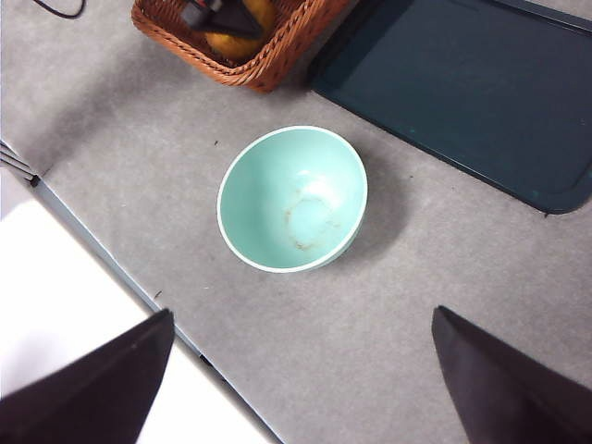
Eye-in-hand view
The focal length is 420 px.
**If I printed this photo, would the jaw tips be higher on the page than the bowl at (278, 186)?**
No.

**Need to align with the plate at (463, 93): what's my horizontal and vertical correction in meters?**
In the plane normal to the approach direction, the tool must move to align with the plate at (463, 93) by 0.137 m right and 0.044 m up.

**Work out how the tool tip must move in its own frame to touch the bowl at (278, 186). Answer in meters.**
The TCP reaches the bowl at (278, 186) after a tool-frame translation of 0.022 m left, 0.032 m down and 0.247 m forward.

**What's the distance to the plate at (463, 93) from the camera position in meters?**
The plate at (463, 93) lies at roughly 0.360 m from the camera.

